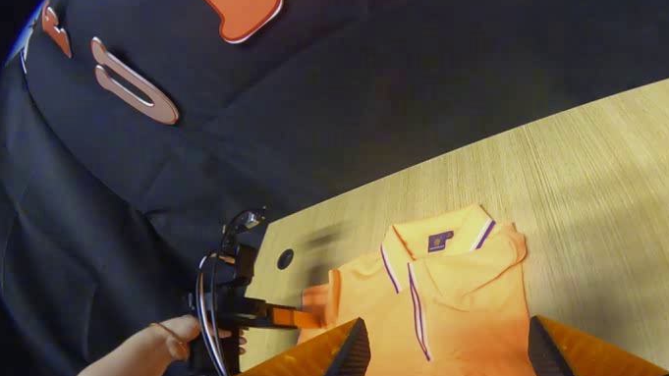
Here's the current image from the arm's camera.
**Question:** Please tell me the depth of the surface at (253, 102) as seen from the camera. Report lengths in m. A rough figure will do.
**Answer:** 0.51 m

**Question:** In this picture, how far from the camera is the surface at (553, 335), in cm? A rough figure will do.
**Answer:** 10 cm

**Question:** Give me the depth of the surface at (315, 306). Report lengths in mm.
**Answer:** 492 mm

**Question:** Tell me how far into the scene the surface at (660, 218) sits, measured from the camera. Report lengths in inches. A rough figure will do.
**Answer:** 8 in

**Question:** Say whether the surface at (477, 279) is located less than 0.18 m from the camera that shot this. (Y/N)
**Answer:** N

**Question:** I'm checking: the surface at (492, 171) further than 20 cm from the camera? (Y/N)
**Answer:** Y

